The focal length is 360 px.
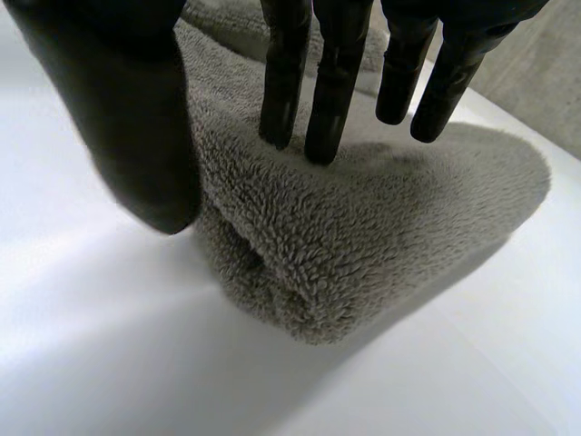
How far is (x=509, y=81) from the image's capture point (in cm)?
59.4

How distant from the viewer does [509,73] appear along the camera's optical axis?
591mm

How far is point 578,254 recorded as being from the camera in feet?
0.960

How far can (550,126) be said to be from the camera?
565 mm

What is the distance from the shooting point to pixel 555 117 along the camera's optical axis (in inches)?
22.00

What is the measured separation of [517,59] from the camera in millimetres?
579

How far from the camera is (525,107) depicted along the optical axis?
0.584 metres

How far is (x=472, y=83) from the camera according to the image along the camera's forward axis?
0.635 meters

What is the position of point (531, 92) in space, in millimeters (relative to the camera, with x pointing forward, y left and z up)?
(574, -396, 199)

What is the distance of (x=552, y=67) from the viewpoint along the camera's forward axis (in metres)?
0.549
